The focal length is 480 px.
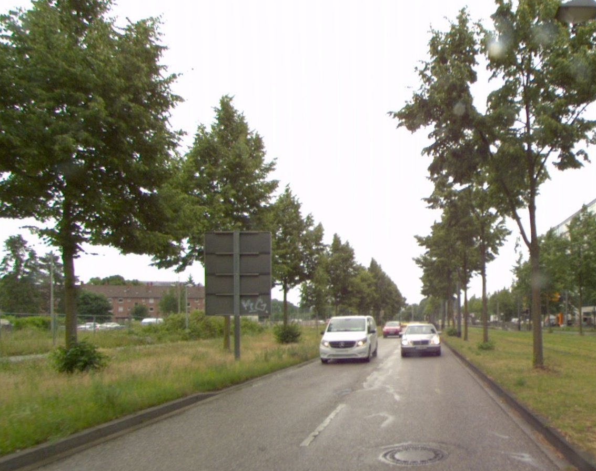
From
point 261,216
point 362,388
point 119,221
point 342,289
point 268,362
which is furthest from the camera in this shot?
point 342,289

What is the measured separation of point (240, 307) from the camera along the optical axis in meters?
18.1

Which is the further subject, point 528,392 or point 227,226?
point 227,226

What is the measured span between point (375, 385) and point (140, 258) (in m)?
8.43

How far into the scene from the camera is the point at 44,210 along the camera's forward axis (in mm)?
15456

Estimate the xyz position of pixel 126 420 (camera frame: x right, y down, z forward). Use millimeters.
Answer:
(-2610, 2945, 8102)

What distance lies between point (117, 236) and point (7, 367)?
15.2 ft

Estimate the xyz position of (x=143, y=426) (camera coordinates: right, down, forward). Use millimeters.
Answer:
(-2406, 3099, 8216)

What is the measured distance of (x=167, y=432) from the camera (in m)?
7.97

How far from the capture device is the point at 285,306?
33088mm

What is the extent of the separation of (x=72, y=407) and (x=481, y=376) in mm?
8783

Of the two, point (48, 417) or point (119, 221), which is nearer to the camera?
point (48, 417)

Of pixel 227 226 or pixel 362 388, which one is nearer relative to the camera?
pixel 362 388

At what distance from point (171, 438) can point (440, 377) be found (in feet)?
24.5

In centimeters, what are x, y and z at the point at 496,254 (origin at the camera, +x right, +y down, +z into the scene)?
(1262, 97, 2885)

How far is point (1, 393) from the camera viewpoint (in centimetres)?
1047

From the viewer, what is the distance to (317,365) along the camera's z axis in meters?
18.4

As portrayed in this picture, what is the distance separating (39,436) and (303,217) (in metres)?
28.0

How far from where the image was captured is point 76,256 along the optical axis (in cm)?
1446

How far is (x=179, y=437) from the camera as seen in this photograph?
752 centimetres

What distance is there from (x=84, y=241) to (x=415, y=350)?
12.2 metres

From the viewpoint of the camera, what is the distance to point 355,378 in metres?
13.6

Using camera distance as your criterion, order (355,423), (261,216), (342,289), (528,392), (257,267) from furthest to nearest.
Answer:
(342,289) → (261,216) → (257,267) → (528,392) → (355,423)
